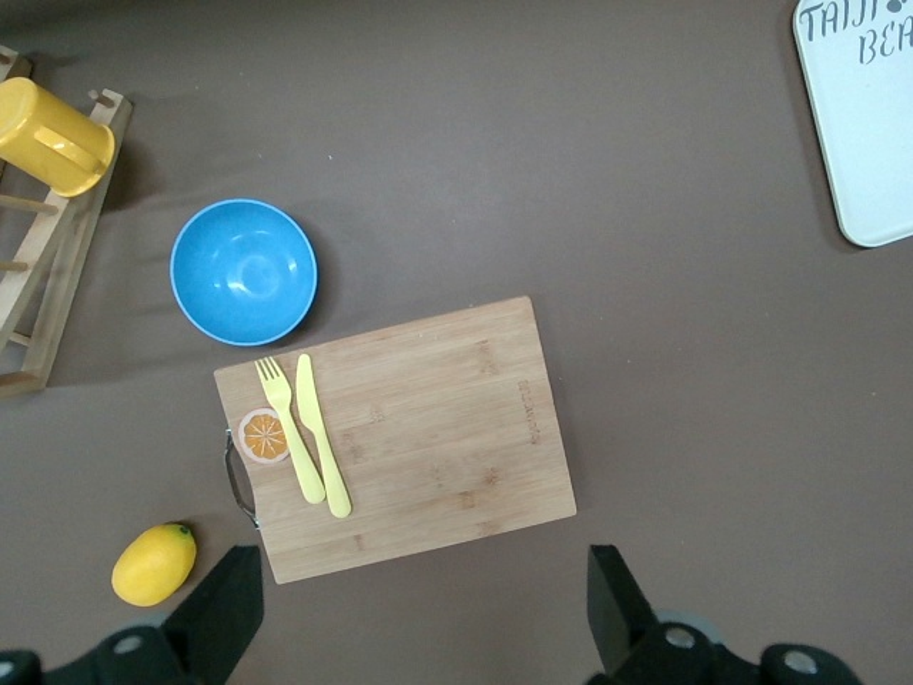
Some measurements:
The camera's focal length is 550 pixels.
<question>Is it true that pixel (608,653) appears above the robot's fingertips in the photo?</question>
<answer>No.</answer>
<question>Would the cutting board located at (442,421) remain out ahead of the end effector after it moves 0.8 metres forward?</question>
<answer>no</answer>
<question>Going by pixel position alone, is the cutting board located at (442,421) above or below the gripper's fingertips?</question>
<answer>In the image, the cutting board located at (442,421) is above the gripper's fingertips.</answer>
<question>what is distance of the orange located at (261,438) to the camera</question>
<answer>That's 0.561 metres.</answer>
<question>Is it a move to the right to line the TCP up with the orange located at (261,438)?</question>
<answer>no</answer>
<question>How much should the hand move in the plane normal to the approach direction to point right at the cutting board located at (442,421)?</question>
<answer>The gripper should go 0.009 metres left and 0.048 metres down.</answer>
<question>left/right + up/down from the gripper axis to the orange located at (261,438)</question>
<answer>The sideways and vertical offset from the gripper's axis to the orange located at (261,438) is 0.193 metres left and 0.064 metres down.</answer>
